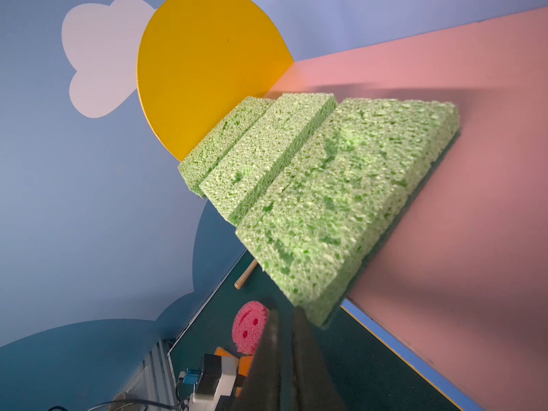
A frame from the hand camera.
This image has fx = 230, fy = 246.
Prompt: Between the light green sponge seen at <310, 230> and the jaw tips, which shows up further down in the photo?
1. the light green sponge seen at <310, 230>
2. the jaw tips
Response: 2.

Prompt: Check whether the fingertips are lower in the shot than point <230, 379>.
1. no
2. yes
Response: 1.

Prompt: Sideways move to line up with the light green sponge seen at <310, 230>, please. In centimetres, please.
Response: 1.6 centimetres right.

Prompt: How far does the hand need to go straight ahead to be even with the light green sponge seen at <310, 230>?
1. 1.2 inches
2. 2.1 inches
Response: 1.

